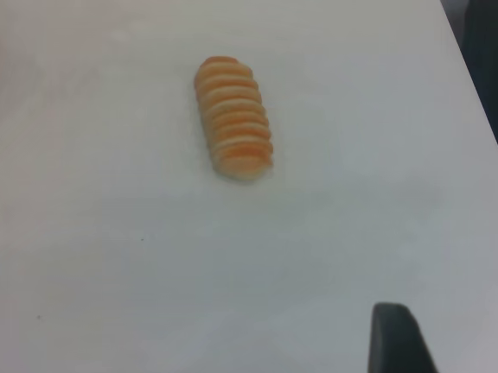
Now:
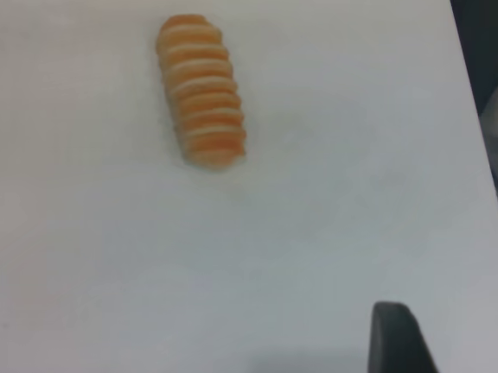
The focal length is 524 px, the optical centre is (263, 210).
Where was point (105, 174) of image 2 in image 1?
[144, 186]
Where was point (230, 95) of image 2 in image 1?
[258, 115]
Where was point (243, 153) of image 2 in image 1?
[270, 163]
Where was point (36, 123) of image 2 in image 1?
[86, 146]
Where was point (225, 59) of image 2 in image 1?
[254, 88]
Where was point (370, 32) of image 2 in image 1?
[386, 73]
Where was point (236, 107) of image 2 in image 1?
[264, 125]
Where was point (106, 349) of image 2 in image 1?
[134, 339]
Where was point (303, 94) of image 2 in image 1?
[326, 121]
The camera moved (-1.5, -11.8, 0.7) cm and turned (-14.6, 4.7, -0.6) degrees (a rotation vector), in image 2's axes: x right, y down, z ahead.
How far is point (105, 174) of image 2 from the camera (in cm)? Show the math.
Same point in image 1: (144, 186)
Lens distortion: small
With the camera's turn undone = (144, 186) rotated by (14.6, -4.7, 0.6) degrees = (92, 44)
Disparity in y = 44 - 174 = -130 px
Pixels from centre = 44 - 210 = -166 px
Depth = (focal length * move down - pixels from centre * move ahead) / disparity = (524 * (-11.8) - (-166) * 0.7) / (-130) = (-6183.2 - (-116.2)) / (-130) = -6067 / (-130) = 46.7 cm
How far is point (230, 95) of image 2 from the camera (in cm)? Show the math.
Same point in image 1: (258, 115)
Lens distortion: small
With the camera's turn undone = (258, 115) rotated by (14.6, -4.7, 0.6) degrees = (214, -34)
Disparity in y = -34 - 95 = -129 px
Pixels from centre = -34 - 210 = -244 px
Depth = (focal length * move down - pixels from centre * move ahead) / disparity = (524 * (-11.8) - (-244) * 0.7) / (-129) = (-6183.2 - (-170.8)) / (-129) = -6012.4 / (-129) = 46.6 cm
